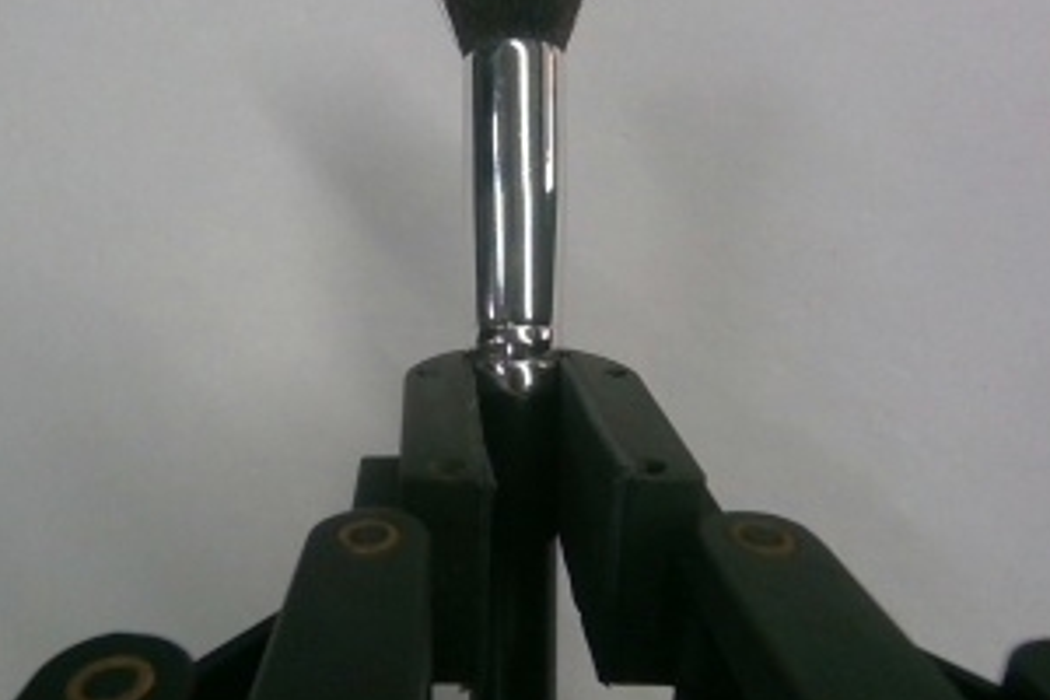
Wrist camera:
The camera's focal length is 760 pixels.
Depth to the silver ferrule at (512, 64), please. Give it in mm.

87 millimetres

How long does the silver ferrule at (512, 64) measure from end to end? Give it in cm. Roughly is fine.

4 centimetres

